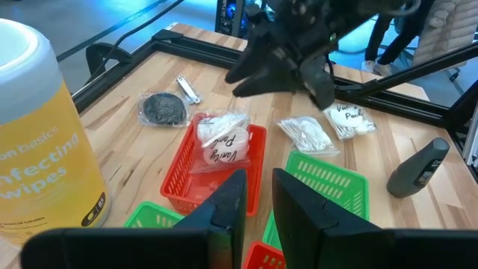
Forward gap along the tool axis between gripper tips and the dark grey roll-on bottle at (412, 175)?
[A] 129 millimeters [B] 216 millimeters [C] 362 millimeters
[B]
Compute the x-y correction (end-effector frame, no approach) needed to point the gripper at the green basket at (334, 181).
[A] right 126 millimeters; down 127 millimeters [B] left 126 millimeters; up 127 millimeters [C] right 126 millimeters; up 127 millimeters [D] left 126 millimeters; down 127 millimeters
[A]
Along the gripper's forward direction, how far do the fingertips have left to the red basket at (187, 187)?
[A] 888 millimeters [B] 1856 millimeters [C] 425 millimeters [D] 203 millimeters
[D]
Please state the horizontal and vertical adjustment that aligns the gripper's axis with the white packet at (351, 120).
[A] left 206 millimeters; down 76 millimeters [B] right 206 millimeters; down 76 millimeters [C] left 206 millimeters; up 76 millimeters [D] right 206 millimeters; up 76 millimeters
[B]
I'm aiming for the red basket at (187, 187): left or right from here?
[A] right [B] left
[B]
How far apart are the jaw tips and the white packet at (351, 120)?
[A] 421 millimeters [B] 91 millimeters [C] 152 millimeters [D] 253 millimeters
[A]
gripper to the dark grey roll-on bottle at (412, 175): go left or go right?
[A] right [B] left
[A]
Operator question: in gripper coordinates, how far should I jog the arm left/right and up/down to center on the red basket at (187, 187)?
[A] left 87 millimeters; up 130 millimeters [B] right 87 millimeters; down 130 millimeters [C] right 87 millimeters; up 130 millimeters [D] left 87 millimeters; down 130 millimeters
[D]
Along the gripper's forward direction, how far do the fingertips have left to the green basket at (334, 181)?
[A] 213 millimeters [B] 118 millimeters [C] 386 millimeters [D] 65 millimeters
[A]
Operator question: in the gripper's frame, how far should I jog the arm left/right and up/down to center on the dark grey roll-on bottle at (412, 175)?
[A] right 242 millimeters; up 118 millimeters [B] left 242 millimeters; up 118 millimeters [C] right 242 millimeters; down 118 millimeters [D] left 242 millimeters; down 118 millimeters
[C]
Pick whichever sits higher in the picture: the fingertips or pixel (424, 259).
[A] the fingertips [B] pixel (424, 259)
[A]
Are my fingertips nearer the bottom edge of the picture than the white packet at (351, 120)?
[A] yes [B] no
[A]
